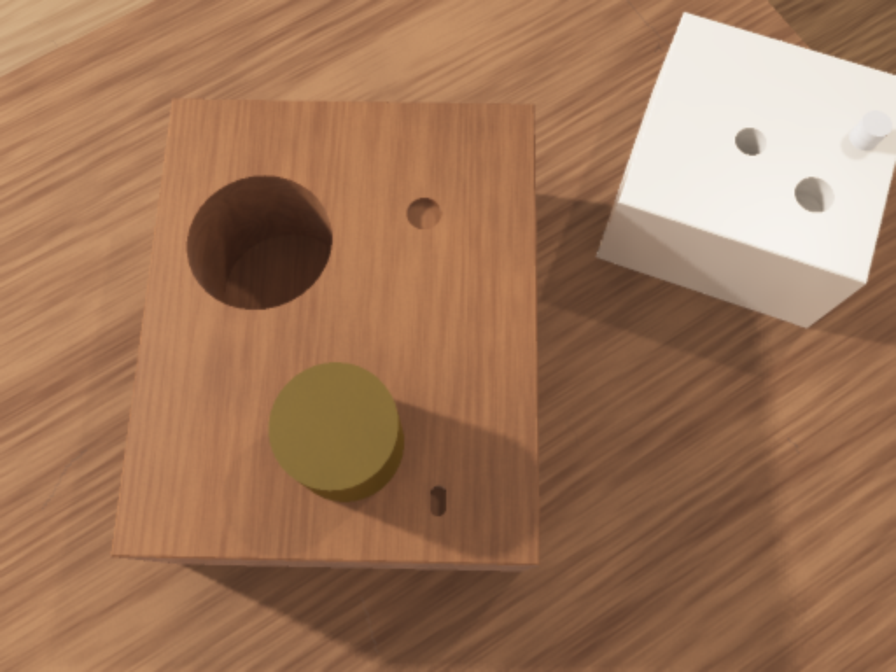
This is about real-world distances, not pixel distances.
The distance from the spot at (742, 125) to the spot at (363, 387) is 153 mm.
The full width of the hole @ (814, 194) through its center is 12 mm.
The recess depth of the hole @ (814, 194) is 10 mm.
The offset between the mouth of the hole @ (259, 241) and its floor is 42 mm.
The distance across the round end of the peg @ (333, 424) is 31 mm.
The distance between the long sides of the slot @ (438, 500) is 4 mm.
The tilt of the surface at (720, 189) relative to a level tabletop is 0 deg.
